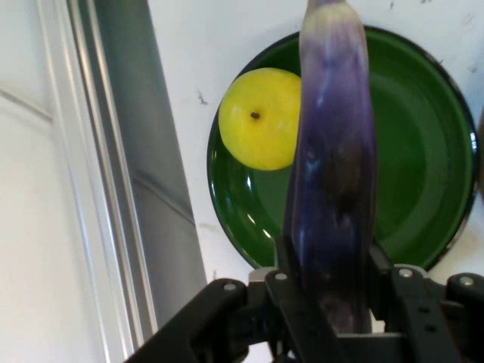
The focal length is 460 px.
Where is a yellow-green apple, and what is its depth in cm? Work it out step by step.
Position in the image: (262, 117)
Edge pixels: (252, 168), (263, 68)
Size in pixels = √((263 − 252)² + (168 − 68)²) = 101 px
Real size ≈ 8.0 cm
Depth = focal length × real size ÷ size in pixels = 460 × 8.0 ÷ 101 = 36.4 cm
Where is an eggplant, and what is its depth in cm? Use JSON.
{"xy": [333, 166], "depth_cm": 15.6}
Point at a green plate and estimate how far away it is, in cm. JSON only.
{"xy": [423, 152], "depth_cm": 36.2}
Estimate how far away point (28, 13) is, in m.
0.559
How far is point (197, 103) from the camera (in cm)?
46.4
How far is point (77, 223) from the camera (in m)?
0.563
